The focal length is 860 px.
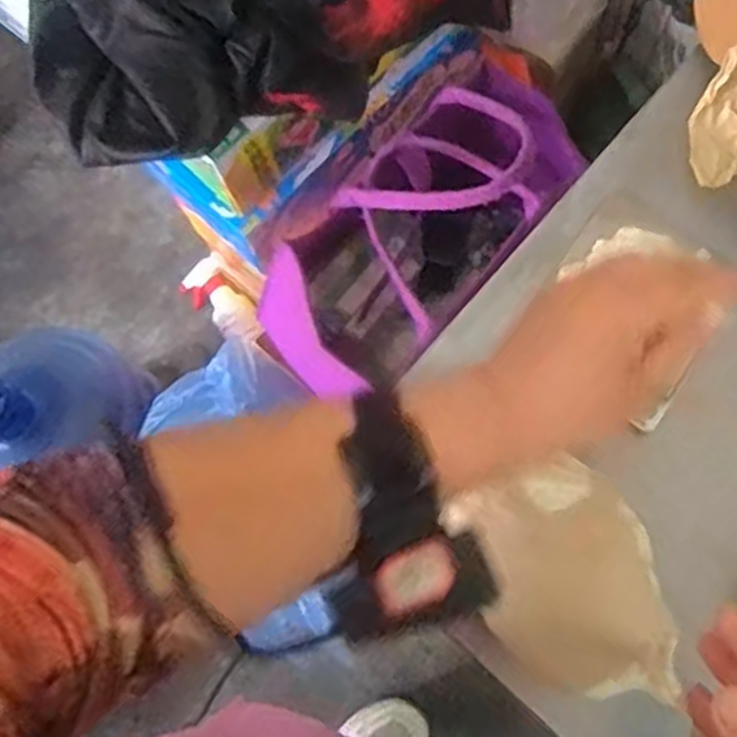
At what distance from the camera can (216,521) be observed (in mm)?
356

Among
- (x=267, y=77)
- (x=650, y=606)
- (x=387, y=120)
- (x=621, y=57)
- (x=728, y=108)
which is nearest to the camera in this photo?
(x=650, y=606)

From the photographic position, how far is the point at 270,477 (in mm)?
358

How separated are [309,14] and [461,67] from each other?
0.835 ft

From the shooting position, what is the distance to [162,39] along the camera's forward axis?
0.683 metres

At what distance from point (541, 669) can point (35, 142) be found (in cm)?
136.7

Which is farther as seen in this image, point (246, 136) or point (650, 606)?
point (246, 136)

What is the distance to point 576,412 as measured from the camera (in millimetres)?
379

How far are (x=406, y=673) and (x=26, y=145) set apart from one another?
1079mm

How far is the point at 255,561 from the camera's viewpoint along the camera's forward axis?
374 mm

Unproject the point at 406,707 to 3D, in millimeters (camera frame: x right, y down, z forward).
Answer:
(55, 442, 1218)

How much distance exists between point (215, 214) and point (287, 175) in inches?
3.43

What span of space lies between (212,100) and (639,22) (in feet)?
2.294

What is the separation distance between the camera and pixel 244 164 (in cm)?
76.8

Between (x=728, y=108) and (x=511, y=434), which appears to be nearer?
(x=511, y=434)

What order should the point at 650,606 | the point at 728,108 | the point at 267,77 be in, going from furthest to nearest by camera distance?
the point at 267,77 → the point at 728,108 → the point at 650,606

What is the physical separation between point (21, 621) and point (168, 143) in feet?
1.558

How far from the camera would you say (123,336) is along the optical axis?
4.667ft

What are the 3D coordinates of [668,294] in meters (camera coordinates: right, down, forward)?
(0.135, -0.033, 0.378)

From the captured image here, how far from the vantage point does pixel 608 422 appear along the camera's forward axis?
1.284 feet

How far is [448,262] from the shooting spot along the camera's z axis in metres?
0.878

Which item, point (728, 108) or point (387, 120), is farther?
point (387, 120)

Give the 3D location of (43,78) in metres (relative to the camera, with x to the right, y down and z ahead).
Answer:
(-0.265, -0.239, 0.704)
